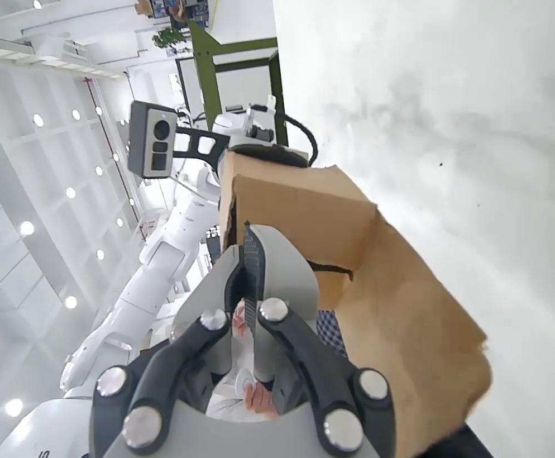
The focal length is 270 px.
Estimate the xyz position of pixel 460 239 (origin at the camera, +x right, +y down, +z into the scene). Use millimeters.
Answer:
(165, 9, 246)

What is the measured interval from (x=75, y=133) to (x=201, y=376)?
7.12 meters

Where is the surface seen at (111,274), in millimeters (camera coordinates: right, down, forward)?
(-3750, 1001, 5591)

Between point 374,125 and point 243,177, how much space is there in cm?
25.6

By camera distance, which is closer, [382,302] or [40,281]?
[382,302]

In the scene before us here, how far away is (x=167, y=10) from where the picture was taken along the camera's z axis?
404.2 centimetres

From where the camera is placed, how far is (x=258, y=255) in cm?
10.4

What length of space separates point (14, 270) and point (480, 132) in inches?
203.94

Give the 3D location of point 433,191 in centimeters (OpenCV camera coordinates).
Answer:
(15.0, -3.7, 26.6)

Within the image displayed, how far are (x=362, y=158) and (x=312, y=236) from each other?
0.26 metres

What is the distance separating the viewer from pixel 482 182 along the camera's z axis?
0.21 metres

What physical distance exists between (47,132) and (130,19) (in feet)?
8.23

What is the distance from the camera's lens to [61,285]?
440.4 cm

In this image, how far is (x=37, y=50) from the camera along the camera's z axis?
3692 mm

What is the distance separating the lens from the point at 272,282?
0.10 meters

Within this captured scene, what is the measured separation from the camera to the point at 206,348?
72mm

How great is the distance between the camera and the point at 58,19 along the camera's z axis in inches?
144.31

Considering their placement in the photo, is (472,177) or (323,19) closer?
(472,177)

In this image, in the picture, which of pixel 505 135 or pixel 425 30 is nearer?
pixel 505 135

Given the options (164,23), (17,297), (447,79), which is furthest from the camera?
(164,23)

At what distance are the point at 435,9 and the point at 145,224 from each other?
24.651 feet

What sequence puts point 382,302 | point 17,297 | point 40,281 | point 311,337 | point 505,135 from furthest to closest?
point 40,281
point 17,297
point 505,135
point 382,302
point 311,337

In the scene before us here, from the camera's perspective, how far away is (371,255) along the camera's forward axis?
0.16 meters
